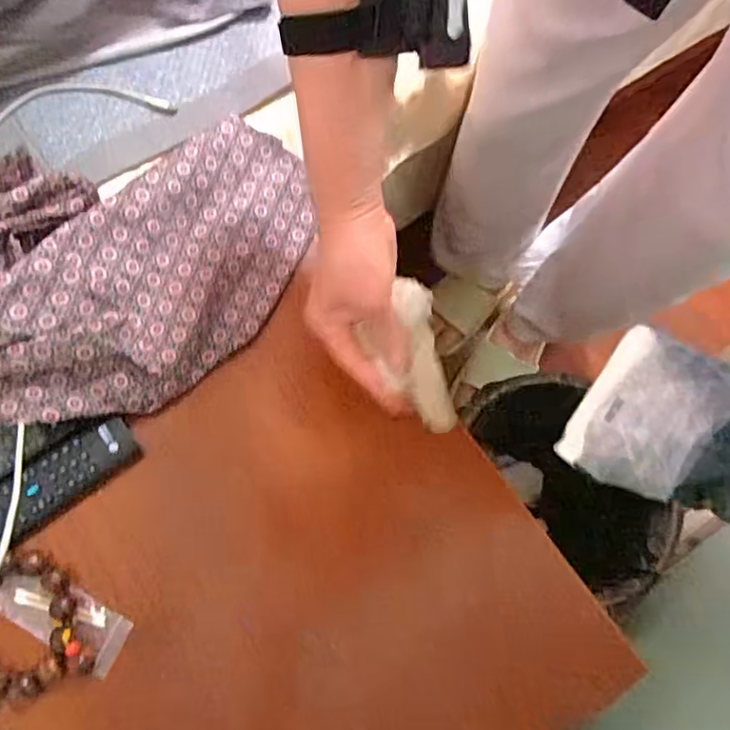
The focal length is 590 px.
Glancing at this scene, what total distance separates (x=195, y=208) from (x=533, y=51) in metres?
0.31

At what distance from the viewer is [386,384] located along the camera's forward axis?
0.42 meters

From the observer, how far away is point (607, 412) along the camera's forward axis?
0.35m

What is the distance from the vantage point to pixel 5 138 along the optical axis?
476 millimetres

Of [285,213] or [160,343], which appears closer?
[160,343]

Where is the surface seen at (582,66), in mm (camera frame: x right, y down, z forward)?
(179, -254, 526)

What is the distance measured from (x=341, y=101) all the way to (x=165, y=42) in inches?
11.43

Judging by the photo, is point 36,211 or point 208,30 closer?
point 36,211

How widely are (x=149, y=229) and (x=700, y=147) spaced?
0.50 metres

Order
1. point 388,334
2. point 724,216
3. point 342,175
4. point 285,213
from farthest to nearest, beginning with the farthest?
point 724,216 → point 285,213 → point 388,334 → point 342,175

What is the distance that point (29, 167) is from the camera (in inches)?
17.84

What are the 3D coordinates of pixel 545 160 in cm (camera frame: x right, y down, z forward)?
(18.8, -22.1, 66.4)

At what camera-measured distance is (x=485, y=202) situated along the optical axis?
73.1 cm

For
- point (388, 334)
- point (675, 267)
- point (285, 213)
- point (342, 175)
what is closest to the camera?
point (342, 175)

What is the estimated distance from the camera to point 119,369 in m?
0.43

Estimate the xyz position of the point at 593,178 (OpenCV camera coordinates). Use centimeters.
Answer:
(29.0, -24.5, 81.6)

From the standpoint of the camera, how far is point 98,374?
0.42 metres

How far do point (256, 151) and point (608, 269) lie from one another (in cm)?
44.4

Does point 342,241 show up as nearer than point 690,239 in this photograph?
Yes

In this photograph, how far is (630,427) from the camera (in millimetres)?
339

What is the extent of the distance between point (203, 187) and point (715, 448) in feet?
1.31

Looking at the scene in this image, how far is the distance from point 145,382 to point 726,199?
1.729 ft

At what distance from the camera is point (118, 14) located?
51.0 centimetres
